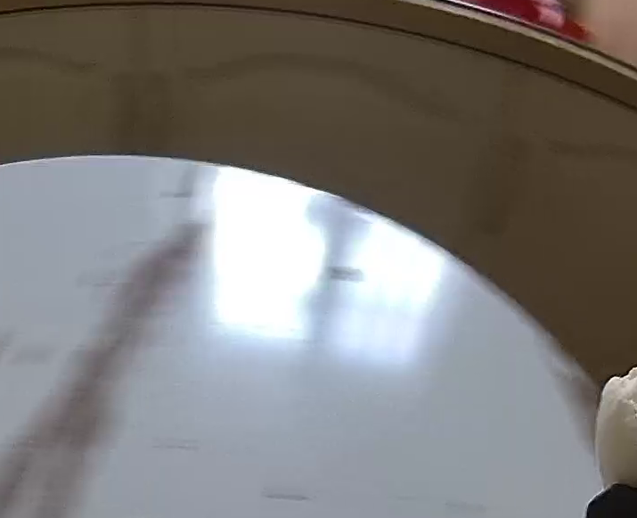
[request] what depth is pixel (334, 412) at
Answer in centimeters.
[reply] 19.7 cm
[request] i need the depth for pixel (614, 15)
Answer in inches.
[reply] 30.2 in
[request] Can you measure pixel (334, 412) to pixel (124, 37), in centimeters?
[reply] 53.8 cm
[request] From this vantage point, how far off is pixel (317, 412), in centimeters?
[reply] 19.6 cm
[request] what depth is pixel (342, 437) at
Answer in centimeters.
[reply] 18.8 cm
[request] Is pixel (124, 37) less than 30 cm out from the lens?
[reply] nope
